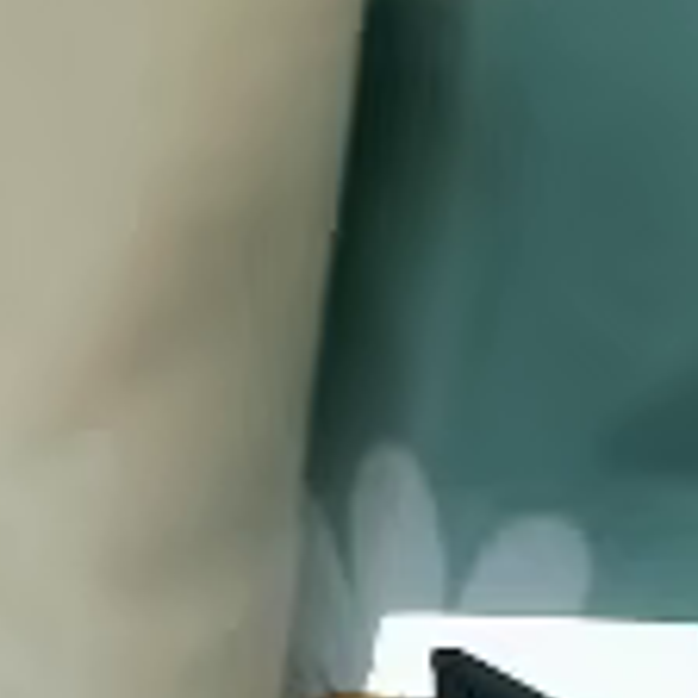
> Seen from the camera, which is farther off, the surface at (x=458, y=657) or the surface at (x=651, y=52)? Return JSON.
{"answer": "surface at (x=458, y=657)"}
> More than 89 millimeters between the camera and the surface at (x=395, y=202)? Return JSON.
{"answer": true}
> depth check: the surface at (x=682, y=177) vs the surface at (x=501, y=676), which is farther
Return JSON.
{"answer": "surface at (x=501, y=676)"}
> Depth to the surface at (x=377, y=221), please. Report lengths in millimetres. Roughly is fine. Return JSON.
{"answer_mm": 181}
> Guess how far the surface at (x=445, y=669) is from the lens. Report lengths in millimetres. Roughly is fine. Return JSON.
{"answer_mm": 191}
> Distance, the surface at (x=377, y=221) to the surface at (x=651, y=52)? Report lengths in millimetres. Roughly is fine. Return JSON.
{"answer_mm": 41}
